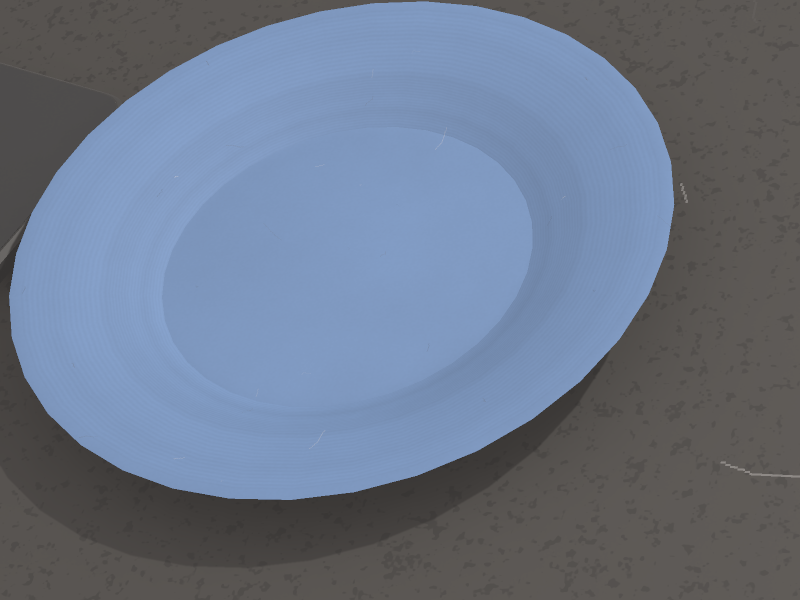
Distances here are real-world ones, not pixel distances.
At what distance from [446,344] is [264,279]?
0.058 m

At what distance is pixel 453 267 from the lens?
0.668 metres

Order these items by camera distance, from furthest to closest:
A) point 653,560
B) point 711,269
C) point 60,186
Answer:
1. point 60,186
2. point 711,269
3. point 653,560

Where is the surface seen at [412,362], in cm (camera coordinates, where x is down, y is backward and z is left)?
(1.6, -64.9, -0.3)

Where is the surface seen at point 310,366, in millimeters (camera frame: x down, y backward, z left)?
(17, -655, 23)

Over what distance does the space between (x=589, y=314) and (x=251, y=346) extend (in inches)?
3.55

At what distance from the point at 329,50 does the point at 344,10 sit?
0.014 metres

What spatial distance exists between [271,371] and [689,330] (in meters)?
0.106

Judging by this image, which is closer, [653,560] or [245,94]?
[653,560]

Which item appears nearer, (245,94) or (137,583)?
(137,583)

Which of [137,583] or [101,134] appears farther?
[101,134]

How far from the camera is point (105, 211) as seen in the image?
2.294 feet

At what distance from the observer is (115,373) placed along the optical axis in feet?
2.159

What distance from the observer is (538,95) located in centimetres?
69.3

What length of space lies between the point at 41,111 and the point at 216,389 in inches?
4.96

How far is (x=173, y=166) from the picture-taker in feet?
2.325

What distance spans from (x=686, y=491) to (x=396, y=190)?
0.131 m

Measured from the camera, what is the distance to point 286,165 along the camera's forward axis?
2.321 ft

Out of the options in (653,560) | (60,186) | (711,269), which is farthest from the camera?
(60,186)

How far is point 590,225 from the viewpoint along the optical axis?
658mm

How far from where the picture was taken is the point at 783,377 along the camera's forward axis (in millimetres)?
625

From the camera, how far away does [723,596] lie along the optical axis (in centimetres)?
58.5

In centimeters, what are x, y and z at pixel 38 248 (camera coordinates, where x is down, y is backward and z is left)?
(-1.4, -69.0, 9.6)
